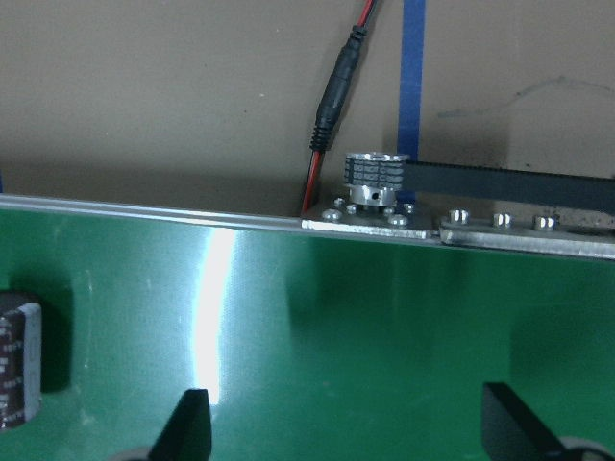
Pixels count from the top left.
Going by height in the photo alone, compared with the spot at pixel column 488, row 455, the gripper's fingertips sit higher.
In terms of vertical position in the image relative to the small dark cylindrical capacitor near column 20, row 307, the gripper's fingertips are further down.
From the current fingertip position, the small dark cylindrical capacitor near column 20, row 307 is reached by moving 5.0 in to the left, 1.0 in up and 0.8 in forward.
